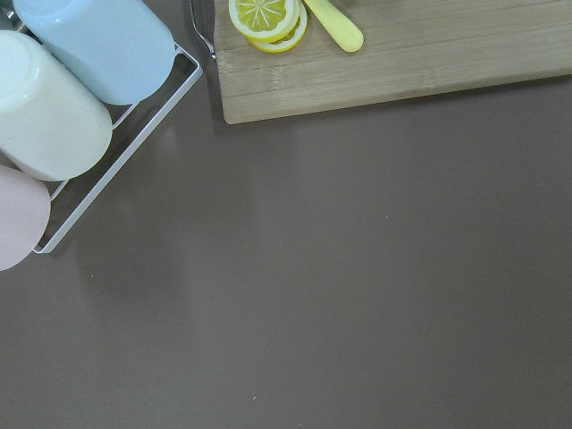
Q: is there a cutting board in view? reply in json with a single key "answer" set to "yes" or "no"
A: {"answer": "yes"}
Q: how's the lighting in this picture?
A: a bit dim and soft, but clear enough
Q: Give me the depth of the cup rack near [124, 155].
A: roughly 38.8 centimetres
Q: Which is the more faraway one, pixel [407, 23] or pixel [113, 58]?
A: pixel [407, 23]
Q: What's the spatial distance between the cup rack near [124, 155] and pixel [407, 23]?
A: roughly 28.8 centimetres
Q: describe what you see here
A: a dark grey-brown surface takes up most of the view. at the top there's a wooden board with lemon slices and a yellow-green handle on it, and at the top left a rack holds light blue, white and pale pink cups.
